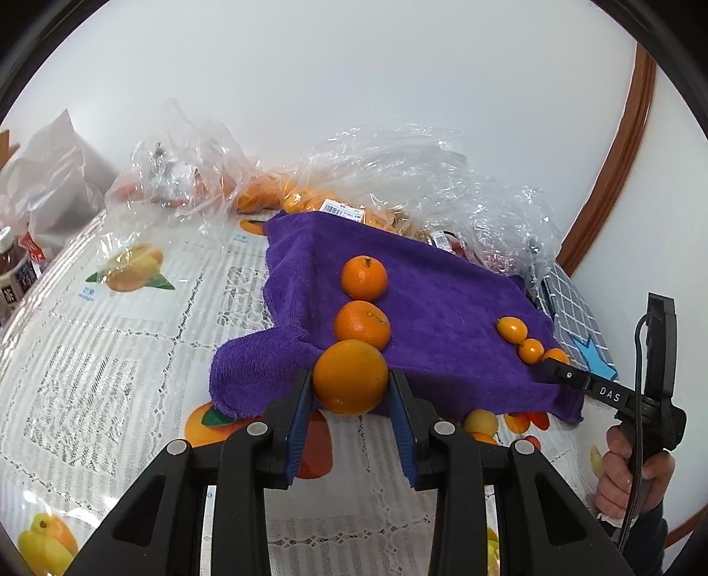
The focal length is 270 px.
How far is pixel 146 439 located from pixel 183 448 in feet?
0.241

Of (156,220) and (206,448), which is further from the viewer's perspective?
(156,220)

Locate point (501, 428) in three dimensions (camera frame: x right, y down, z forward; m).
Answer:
(0.131, 0.106, 0.193)

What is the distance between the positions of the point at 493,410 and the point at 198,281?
262mm

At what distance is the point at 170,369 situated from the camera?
0.136 m

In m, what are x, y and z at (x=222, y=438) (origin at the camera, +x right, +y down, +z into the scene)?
(-0.067, 0.070, 0.120)

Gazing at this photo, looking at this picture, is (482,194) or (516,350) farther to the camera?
(482,194)

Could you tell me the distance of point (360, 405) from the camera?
105mm

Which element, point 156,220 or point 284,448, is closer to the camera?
point 284,448

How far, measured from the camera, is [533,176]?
440mm

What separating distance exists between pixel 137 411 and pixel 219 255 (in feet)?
0.541

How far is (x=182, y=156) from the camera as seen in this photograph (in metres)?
0.221

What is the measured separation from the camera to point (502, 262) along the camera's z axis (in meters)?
0.403

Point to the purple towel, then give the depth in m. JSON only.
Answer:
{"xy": [442, 319], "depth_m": 0.277}

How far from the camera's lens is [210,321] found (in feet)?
0.578

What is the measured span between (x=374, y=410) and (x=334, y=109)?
40.5 centimetres

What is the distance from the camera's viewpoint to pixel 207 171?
23.7 centimetres

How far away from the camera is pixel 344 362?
0.354 feet

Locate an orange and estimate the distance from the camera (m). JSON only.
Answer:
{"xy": [351, 375], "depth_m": 0.105}
